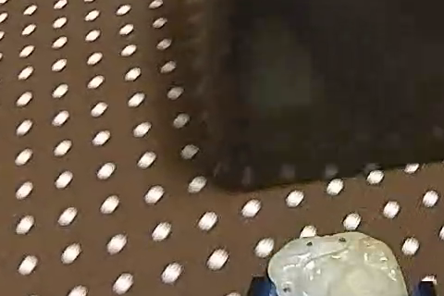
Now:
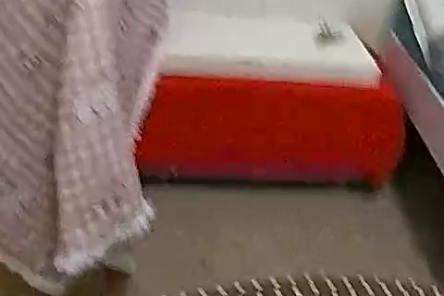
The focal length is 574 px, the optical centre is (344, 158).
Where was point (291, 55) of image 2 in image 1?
out of view
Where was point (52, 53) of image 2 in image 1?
out of view
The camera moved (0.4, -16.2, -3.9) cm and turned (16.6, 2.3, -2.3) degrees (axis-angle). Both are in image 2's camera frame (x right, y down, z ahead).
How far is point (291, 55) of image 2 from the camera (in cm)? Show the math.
Same point in image 1: out of view, so can't triangulate
Estimated depth ≈ 142.5 cm
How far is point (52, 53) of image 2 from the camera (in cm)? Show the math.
Same point in image 1: out of view, so can't triangulate
Estimated depth ≈ 77.3 cm
